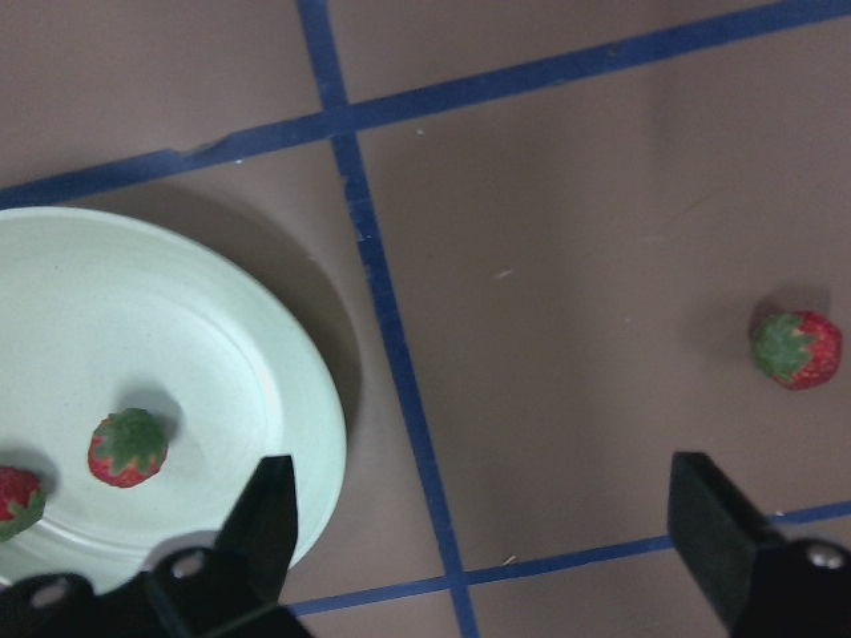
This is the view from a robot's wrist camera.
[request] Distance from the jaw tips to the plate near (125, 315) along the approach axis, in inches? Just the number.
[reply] 3.7
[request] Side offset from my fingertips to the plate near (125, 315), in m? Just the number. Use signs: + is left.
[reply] 0.139
